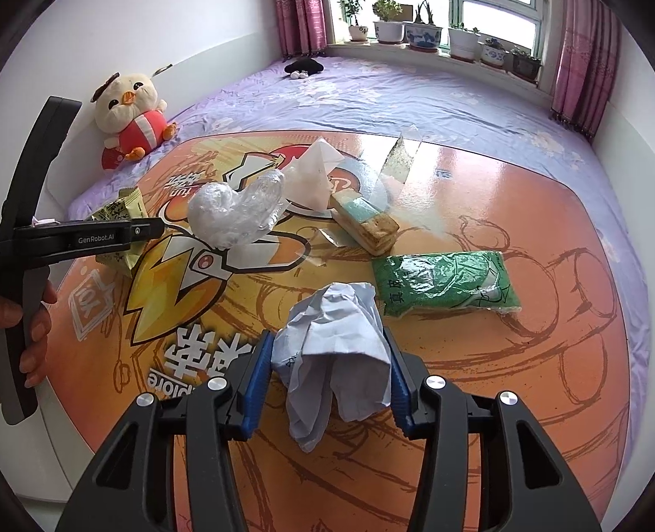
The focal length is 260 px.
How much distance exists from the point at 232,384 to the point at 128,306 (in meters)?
0.148

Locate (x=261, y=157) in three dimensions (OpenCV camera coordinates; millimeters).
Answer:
(-70, -115, 249)

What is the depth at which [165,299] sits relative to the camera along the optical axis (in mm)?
154

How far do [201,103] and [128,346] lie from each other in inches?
58.60

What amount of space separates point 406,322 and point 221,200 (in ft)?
0.436

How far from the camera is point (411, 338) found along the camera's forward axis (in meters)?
0.125

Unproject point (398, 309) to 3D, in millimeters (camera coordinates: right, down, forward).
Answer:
(36, 22, 124)

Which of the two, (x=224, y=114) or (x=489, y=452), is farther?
(x=224, y=114)

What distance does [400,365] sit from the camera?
82 mm

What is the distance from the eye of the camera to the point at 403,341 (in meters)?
0.124

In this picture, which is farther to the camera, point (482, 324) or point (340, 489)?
point (482, 324)

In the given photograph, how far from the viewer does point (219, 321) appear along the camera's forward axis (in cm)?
14.1

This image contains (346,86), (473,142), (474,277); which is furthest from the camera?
(346,86)

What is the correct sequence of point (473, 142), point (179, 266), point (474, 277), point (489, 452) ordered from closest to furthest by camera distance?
1. point (489, 452)
2. point (474, 277)
3. point (179, 266)
4. point (473, 142)

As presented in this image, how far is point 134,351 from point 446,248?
223 millimetres

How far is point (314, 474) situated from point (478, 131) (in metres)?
1.044

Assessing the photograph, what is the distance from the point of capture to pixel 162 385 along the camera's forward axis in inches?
4.64

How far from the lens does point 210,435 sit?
0.050 m

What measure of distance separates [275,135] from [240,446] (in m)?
0.308

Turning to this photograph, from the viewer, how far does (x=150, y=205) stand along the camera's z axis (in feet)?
0.755

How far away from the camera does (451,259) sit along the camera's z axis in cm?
14.0

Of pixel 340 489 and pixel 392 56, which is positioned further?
pixel 392 56

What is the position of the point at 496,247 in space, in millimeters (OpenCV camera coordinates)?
(120, -14, 153)
